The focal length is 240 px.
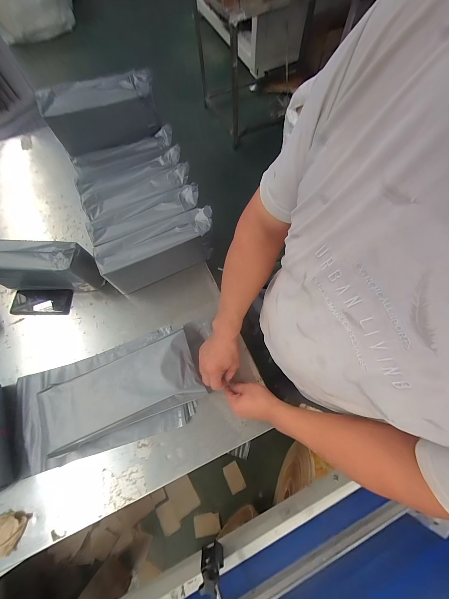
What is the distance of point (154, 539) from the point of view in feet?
4.011

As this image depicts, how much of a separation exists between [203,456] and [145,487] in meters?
0.145

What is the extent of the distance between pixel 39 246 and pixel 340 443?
0.810 m

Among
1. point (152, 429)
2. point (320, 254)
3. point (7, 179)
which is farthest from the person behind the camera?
point (7, 179)

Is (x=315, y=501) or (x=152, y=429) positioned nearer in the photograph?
(x=152, y=429)

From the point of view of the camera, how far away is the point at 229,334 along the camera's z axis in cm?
51.5

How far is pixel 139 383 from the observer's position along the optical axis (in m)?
0.531

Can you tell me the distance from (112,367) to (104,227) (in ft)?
1.211

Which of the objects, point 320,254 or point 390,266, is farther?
point 320,254

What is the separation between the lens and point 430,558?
2.221 ft

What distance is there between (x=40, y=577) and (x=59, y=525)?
964 millimetres

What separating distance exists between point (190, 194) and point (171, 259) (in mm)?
185

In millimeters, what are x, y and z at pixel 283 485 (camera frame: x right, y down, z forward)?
(271, 854, 1086)

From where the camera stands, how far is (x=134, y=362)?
1.798 feet

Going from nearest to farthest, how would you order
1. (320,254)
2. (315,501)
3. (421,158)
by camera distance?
1. (421,158)
2. (320,254)
3. (315,501)

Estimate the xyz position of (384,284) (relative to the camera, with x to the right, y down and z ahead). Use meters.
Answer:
(0.138, -0.013, 0.204)

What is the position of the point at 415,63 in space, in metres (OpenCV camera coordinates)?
(0.137, -0.169, 0.169)

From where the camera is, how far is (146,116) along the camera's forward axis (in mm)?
738

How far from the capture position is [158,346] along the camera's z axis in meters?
0.559

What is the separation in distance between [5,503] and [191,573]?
0.489 metres

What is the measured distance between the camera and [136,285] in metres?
0.699

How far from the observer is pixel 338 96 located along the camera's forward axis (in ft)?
0.687

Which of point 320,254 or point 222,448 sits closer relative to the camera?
point 320,254
